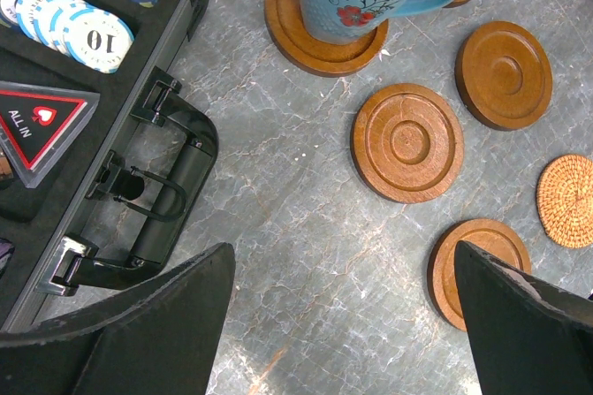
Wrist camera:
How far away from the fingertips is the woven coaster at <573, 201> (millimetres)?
351
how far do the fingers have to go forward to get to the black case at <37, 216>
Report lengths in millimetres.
58
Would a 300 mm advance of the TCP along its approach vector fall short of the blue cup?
No
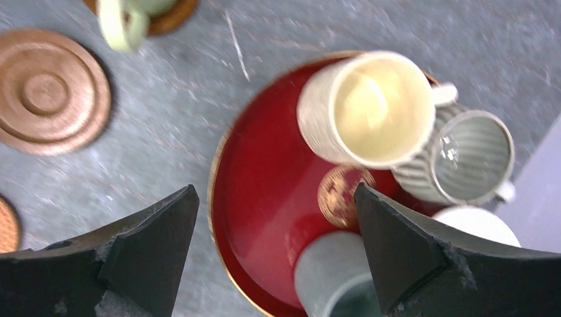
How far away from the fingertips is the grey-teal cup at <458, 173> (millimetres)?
250
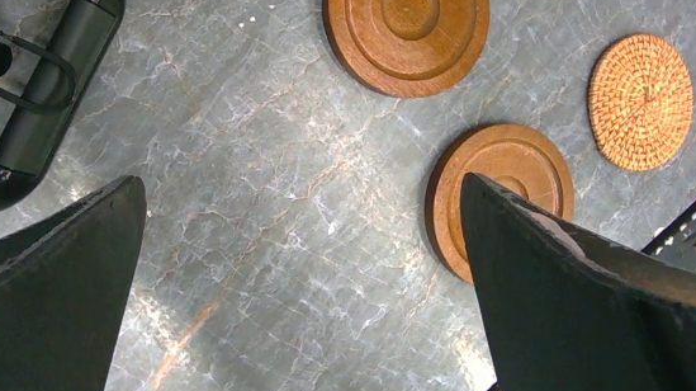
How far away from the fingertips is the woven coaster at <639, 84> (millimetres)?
349
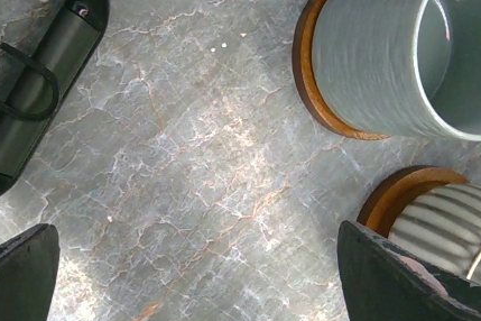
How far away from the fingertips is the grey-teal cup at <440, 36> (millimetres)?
245
